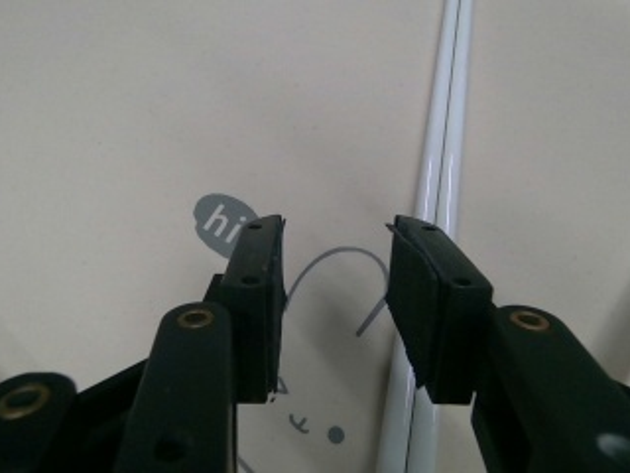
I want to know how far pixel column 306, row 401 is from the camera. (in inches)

I'd say 4.8 in.

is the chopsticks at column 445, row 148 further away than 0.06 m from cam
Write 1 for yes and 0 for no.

1

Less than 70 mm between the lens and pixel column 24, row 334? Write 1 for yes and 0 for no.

0

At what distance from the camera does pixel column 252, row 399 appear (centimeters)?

7.8 cm from the camera.

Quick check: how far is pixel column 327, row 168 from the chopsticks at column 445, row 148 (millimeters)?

About 41 mm.

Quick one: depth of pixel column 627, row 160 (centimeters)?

Approximately 14.8 cm.

